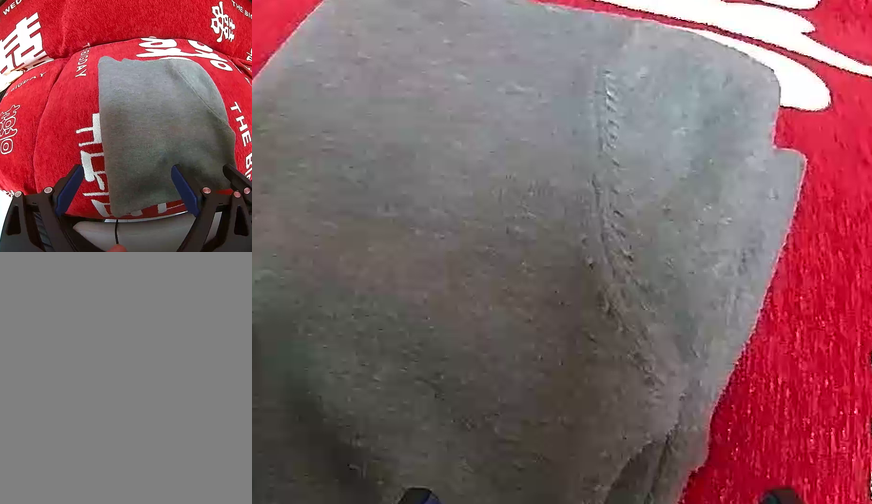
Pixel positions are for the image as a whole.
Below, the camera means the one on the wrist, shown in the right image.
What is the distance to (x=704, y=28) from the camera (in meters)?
0.336

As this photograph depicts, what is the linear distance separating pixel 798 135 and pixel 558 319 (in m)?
0.195

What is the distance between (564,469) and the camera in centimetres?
13.5

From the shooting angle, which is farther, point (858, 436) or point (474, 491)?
point (858, 436)

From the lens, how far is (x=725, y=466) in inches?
7.50

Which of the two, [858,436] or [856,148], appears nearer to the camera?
[858,436]

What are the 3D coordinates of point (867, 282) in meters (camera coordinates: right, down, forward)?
(0.134, 0.010, 0.234)

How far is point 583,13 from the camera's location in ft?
0.881

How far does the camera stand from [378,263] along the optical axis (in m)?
0.164

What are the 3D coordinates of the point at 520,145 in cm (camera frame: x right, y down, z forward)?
(-1.4, -3.6, 19.7)

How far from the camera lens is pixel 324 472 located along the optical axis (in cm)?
14.7

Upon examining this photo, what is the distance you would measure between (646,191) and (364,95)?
0.363ft

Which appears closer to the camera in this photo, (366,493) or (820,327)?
(366,493)

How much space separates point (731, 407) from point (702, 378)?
0.165ft

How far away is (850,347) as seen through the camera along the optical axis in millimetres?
216

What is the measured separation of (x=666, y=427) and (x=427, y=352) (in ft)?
0.216

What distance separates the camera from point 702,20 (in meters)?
0.342
